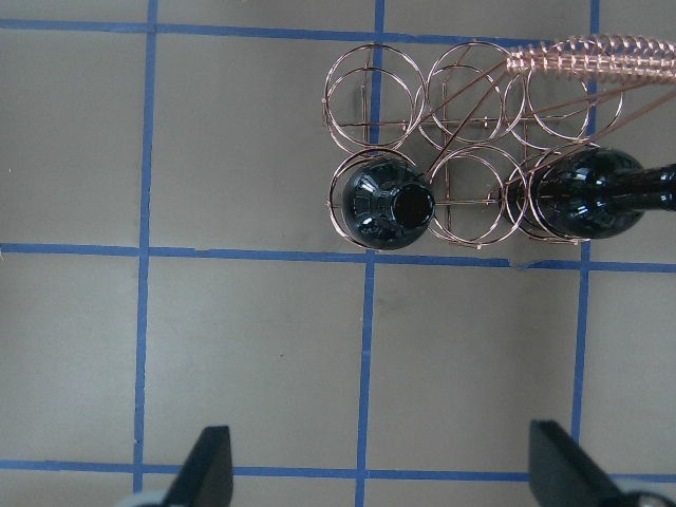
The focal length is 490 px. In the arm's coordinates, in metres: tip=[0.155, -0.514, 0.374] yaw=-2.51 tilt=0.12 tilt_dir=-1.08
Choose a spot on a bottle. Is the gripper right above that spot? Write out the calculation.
Bottle: at (388, 200)
Spot straight below the gripper: (347, 314)
Gap right in the image ≈ 0.018 m
Gap up in the image ≈ 0.093 m
Image right, in the arm's axes = (cos(yaw), sin(yaw)) = (cos(-2.51), sin(-2.51)) = (-0.807, -0.590)
Image up, in the arm's axes = (-sin(yaw), cos(yaw)) = (0.590, -0.807)
Move = gap right * image right + gap up * image up = 0.018 * (-0.807, -0.590) + 0.093 * (0.590, -0.807) = (0.040, -0.086) m
New position = tip + move = (0.155, -0.514) + (0.040, -0.086) = (0.195, -0.600) m
Length of the move = sqrt(0.040^2 + (-0.086)^2) = 0.095 m
Lined up (within 0.02 m)? 0.095 >= 0.02, so no
